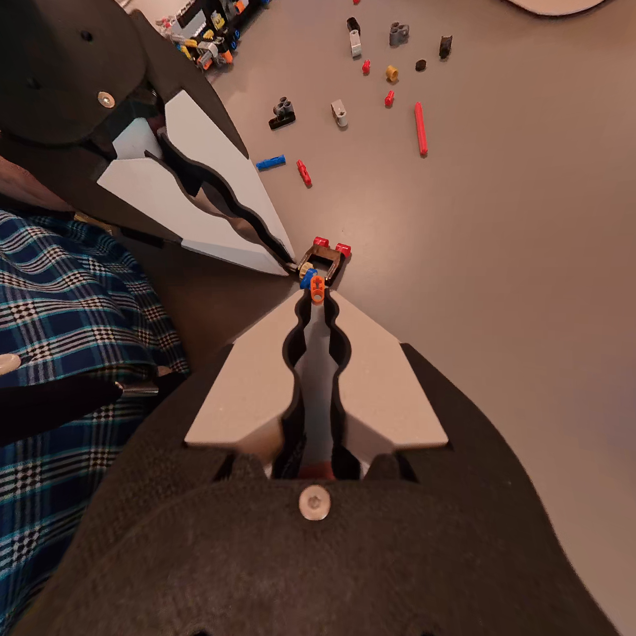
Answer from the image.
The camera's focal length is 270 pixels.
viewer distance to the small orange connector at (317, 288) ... 15.0 centimetres
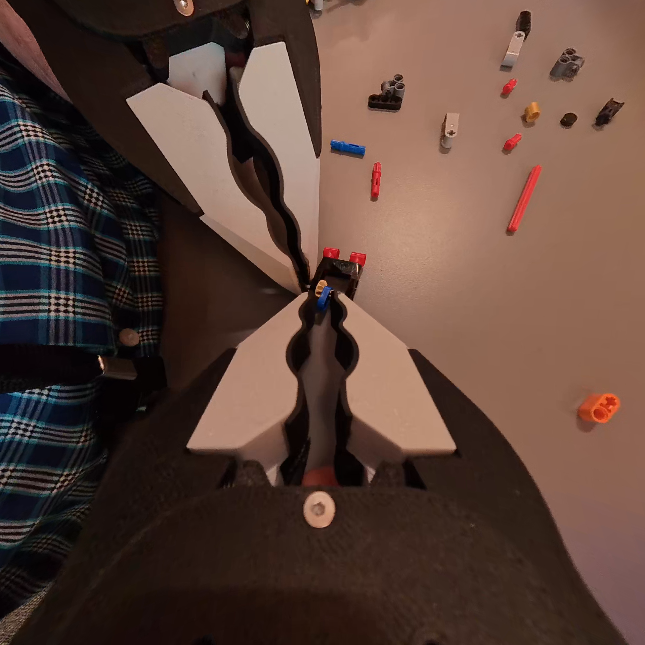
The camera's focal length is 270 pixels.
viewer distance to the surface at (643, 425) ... 12.8 centimetres
